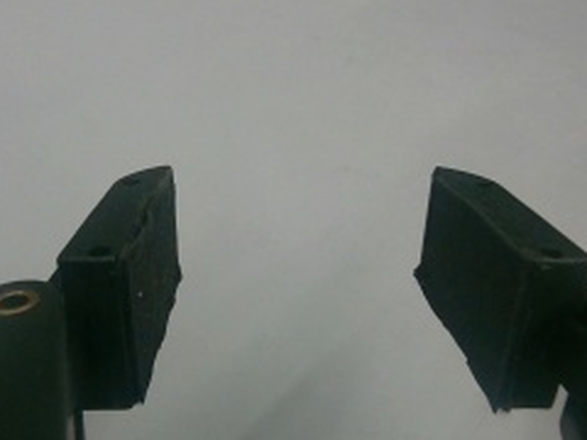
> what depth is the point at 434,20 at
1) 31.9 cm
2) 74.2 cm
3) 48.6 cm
1) 31.9 cm
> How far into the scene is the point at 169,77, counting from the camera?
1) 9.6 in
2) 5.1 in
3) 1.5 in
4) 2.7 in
1) 9.6 in
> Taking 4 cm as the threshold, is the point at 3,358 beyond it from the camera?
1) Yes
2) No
1) Yes
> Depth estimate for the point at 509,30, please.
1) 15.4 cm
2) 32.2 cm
2) 32.2 cm
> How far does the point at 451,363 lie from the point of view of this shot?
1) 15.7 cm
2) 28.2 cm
1) 15.7 cm
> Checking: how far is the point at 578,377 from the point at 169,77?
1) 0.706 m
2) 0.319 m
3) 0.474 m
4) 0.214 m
4) 0.214 m
